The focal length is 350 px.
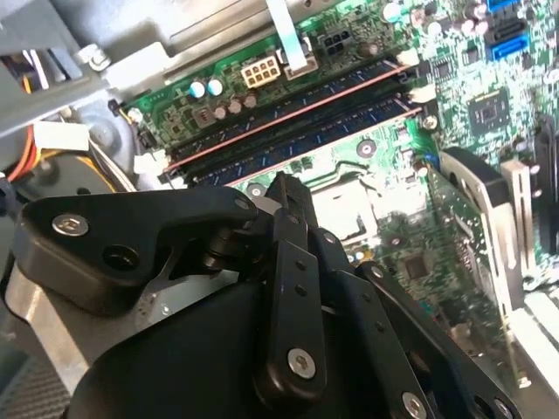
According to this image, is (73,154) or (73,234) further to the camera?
(73,154)

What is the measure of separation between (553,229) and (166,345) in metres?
0.269

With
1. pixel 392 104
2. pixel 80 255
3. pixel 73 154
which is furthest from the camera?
pixel 73 154

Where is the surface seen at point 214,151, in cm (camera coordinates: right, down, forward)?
(-3.7, -3.4, 20.2)

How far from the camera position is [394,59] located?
0.561 ft

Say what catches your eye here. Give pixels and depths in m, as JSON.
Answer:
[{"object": "motherboard", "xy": [419, 261], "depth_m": 0.255}]

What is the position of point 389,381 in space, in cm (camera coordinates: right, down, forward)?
(2.2, 3.4, 6.7)

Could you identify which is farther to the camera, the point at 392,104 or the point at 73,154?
the point at 73,154

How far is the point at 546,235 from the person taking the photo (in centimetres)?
23.5

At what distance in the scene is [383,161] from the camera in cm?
21.5

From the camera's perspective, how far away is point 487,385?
8.4 centimetres

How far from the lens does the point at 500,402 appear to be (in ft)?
0.263

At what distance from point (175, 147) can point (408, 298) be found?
0.525ft

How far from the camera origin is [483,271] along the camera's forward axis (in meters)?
0.180

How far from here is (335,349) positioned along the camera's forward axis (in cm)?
7.9

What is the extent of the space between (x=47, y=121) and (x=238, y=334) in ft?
0.558

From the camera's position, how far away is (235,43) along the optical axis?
0.627 feet

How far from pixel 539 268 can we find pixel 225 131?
251 millimetres
